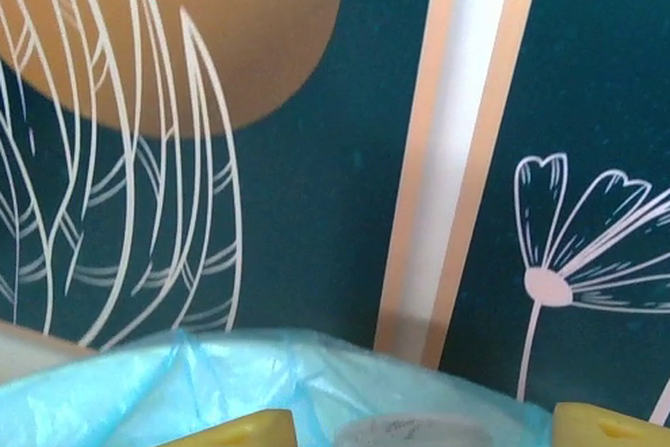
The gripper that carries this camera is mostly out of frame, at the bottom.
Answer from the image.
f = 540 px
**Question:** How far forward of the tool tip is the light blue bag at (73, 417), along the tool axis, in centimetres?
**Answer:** Something like 5.5 cm.

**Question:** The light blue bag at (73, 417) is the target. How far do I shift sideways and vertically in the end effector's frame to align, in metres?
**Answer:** It's 0.108 m left and 0.052 m down.

